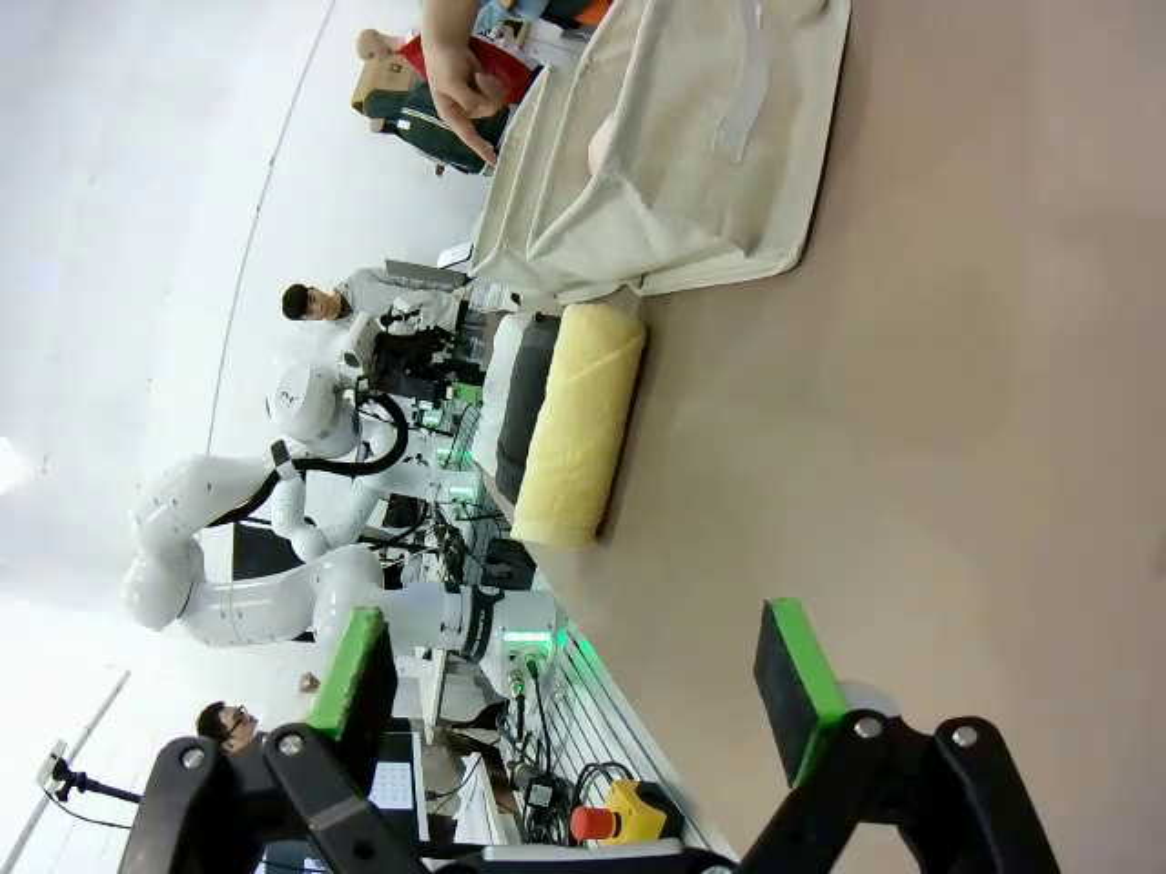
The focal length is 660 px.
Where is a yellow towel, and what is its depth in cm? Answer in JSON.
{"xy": [576, 437], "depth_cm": 55.6}
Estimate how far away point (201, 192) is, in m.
3.776
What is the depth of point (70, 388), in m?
3.594
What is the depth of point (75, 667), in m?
3.140
